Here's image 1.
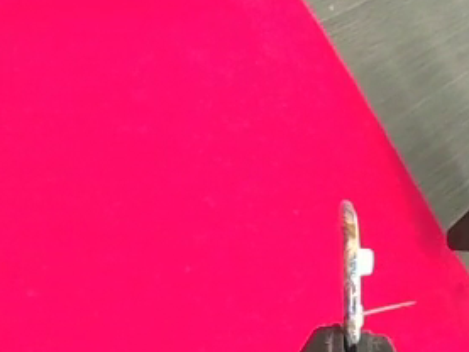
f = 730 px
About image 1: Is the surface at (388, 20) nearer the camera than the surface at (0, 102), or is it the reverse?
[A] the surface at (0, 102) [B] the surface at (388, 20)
A
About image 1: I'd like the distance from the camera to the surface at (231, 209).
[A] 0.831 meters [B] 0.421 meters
B
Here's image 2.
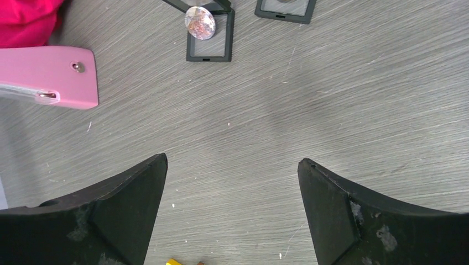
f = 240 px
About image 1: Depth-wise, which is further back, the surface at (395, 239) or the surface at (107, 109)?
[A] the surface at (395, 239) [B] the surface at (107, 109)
A
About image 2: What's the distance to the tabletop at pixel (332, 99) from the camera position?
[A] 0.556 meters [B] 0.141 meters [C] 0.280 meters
C
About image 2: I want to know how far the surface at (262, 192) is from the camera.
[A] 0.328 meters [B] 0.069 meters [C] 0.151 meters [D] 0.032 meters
A
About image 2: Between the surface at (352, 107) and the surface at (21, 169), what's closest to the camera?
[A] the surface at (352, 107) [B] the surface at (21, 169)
A
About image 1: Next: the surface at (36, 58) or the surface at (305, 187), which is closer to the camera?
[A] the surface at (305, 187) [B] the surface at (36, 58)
B
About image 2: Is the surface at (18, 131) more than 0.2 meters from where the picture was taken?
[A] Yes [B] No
A
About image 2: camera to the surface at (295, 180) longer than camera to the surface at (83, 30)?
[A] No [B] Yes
A
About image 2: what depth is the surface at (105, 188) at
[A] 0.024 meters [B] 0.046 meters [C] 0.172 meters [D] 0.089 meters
D
